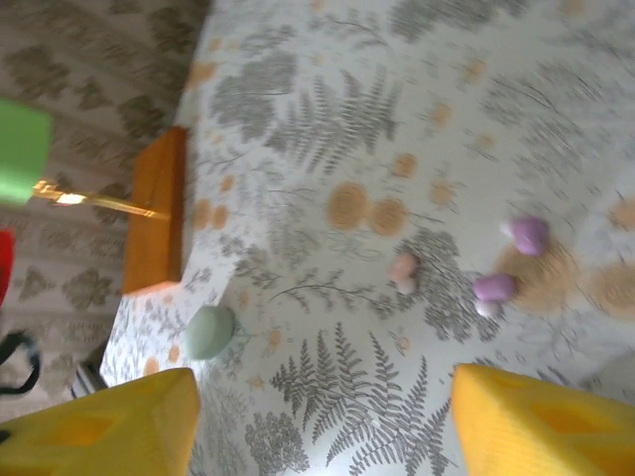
How far away from the viewer does the pale green case @ [209, 331] sit?
A: 40.7 inches B: 68.7 inches C: 14.3 inches D: 24.1 inches
=> C
the depth at the spot at pixel [327, 453]?
A: 6.1 inches B: 11.0 inches
=> B
Which sits further from the lens, the spot at pixel [194, 357] or the spot at pixel [194, 95]?
A: the spot at pixel [194, 95] B: the spot at pixel [194, 357]
=> A
Estimate the camera's range to the spot at pixel [14, 229].
A: 41.9 inches B: 85.8 inches C: 20.5 inches D: 175.7 inches
=> C
distance camera the spot at pixel [137, 55]
A: 106.7 inches B: 49.1 inches C: 10.4 inches D: 22.6 inches
=> D
What's the distance between the pale green case @ [209, 331] and the spot at pixel [194, 95]?
A: 13.2 inches B: 20.9 inches
=> A
